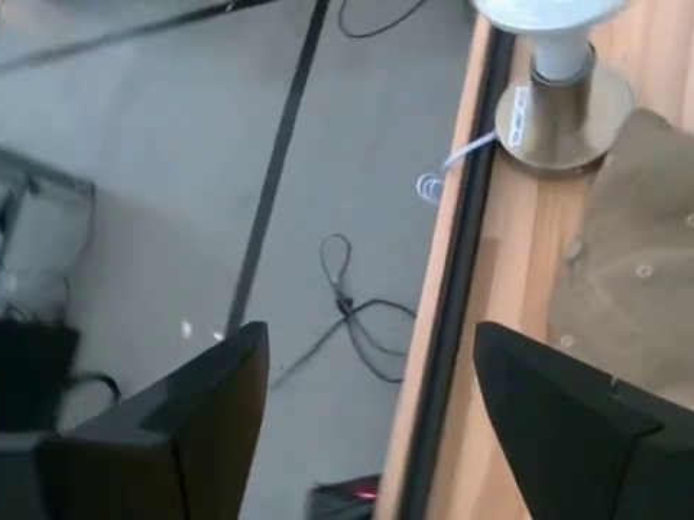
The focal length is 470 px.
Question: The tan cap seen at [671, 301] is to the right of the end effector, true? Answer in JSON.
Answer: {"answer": true}

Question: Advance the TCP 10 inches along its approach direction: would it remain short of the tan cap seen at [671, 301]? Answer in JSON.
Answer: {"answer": false}

